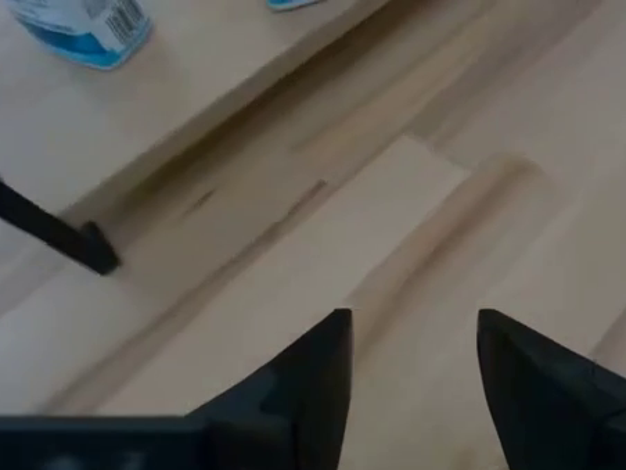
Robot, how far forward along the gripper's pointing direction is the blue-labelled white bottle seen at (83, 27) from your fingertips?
0.109 metres.
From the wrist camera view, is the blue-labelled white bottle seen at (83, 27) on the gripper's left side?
Yes.
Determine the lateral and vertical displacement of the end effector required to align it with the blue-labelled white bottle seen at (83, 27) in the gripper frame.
Left by 0.134 metres, then up by 0.081 metres.
